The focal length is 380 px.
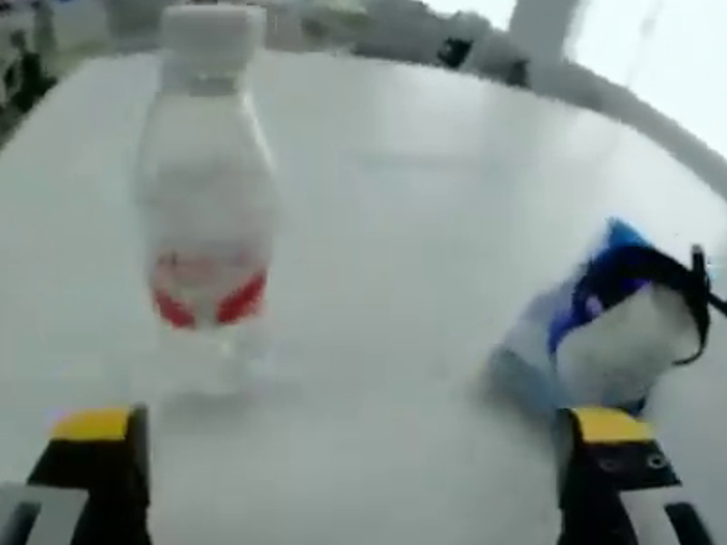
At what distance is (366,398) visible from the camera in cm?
21.0

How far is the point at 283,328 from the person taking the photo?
234mm

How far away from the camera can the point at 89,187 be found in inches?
11.25

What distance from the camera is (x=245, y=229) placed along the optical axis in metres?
0.130

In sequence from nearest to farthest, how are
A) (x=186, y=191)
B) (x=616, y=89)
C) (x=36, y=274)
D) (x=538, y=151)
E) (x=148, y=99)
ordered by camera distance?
(x=186, y=191) < (x=36, y=274) < (x=148, y=99) < (x=538, y=151) < (x=616, y=89)

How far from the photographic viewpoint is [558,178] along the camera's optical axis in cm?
56.0

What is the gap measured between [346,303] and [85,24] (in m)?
3.975

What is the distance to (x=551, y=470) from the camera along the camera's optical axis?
19.3 cm

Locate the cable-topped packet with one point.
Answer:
[612, 328]

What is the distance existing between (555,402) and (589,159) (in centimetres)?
73.6

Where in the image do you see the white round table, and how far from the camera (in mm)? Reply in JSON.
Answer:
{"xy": [369, 373], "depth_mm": 223}

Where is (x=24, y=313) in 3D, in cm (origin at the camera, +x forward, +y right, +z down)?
(17.9, -22.4, 3.1)

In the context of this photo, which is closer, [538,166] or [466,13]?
[538,166]

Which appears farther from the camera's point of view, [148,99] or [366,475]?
[148,99]

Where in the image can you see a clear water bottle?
(202, 193)

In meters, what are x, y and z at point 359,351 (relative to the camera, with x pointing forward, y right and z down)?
(0.234, -0.003, 0.049)

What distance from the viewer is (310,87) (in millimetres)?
618

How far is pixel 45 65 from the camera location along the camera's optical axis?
2.025 m

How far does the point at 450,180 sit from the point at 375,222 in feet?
0.508

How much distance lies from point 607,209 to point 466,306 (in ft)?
1.384
